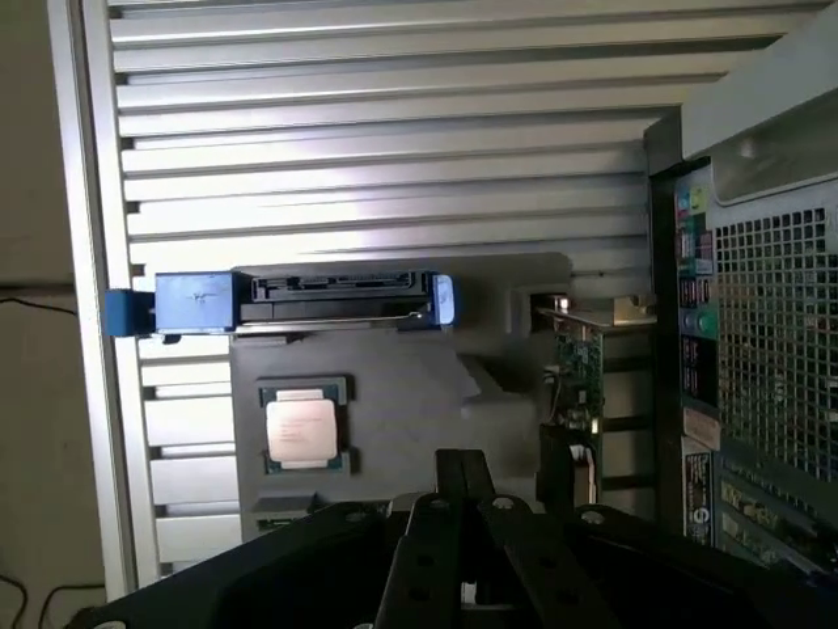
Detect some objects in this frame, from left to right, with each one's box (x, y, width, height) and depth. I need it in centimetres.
blue and black bracket: [105, 271, 351, 67]; 16.9 cm
green circuit board: [556, 324, 48, 95]; 26.7 cm

